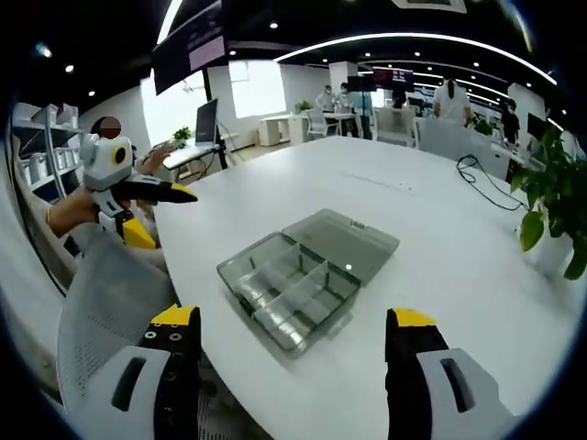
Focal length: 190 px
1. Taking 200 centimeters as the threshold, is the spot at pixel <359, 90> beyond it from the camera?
Yes.
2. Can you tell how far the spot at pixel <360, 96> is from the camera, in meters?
2.97
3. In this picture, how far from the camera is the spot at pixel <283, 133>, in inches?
176
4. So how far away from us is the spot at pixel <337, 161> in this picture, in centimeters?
72
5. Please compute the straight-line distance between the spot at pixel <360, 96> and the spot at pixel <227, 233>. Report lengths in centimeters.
382
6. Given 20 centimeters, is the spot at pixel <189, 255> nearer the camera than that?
No.
